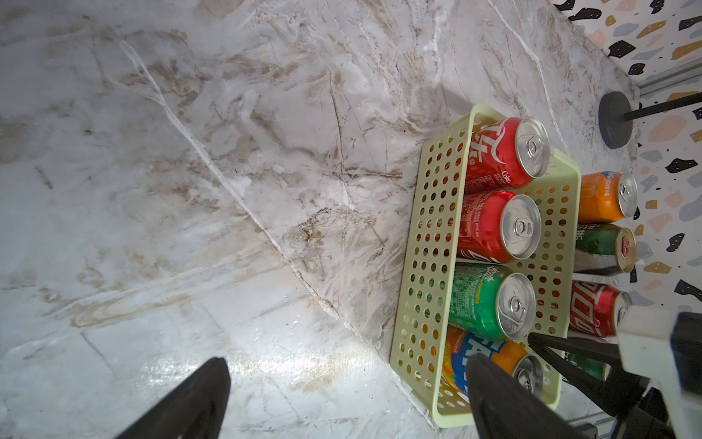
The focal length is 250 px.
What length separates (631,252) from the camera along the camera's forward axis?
318mm

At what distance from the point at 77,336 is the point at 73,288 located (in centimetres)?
3.4

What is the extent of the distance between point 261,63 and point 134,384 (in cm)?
28.6

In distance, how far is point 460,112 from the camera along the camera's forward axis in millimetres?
352

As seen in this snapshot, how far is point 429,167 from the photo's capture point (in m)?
0.30

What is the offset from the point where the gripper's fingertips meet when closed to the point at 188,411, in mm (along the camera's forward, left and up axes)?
(-23, 47, 0)

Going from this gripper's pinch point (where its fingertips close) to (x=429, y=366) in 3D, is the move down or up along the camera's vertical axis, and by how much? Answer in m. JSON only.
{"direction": "down", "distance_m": 0.072}

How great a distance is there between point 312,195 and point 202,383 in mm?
199

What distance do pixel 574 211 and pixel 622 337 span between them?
7.14 inches

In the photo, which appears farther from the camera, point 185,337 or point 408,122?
point 408,122

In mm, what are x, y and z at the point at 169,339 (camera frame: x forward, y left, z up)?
(208, 150, -87)

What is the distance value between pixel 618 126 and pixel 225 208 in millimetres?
765

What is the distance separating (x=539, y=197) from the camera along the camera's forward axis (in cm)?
34.8

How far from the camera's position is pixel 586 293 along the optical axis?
31.5 centimetres

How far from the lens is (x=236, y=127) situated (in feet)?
0.76

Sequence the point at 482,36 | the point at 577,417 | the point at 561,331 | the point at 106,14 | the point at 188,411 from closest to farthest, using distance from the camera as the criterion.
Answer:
the point at 188,411
the point at 106,14
the point at 561,331
the point at 482,36
the point at 577,417

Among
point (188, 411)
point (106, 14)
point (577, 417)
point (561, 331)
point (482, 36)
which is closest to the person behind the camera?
point (188, 411)

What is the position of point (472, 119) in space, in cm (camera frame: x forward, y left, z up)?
(24.5, -12.5, 10.2)

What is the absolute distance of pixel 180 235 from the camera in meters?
0.21

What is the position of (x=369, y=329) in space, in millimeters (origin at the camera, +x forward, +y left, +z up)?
(287, -26, -110)

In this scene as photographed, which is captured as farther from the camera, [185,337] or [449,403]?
[449,403]

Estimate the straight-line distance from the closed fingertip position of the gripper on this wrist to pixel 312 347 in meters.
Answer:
0.18

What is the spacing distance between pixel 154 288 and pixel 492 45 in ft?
1.72

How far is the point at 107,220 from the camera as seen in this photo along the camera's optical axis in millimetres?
193

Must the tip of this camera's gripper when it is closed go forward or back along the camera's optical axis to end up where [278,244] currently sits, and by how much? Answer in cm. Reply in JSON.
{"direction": "forward", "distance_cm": 15.1}

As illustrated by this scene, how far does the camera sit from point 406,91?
31.3 centimetres

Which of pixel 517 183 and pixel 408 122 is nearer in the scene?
pixel 517 183
